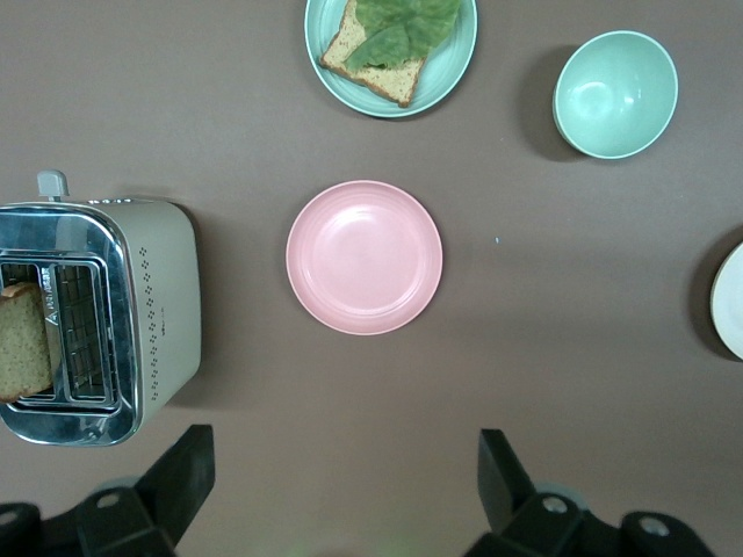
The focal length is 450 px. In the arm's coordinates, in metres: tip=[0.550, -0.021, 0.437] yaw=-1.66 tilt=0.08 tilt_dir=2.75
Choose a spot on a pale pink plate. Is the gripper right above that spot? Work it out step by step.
Pale pink plate: pixel (365, 257)
Where the gripper would land: (375, 275)
Error right in the image ≈ -0.013 m
Error up in the image ≈ 0.025 m
Image right, in the arm's axes = (cos(yaw), sin(yaw)) = (cos(-1.66), sin(-1.66)) = (-0.089, -0.996)
Image up, in the arm's axes = (-sin(yaw), cos(yaw)) = (0.996, -0.089)
Move = error right × image right + error up × image up = -0.013 × (-0.089, -0.996) + 0.025 × (0.996, -0.089) = (0.026, 0.011) m
Goal = tip + move = (0.550, -0.021) + (0.026, 0.011) = (0.576, -0.010) m
Length of the move = √(0.026² + 0.011²) = 0.028 m
Lined up (within 0.02 m)? 0.028 ≥ 0.02, so no
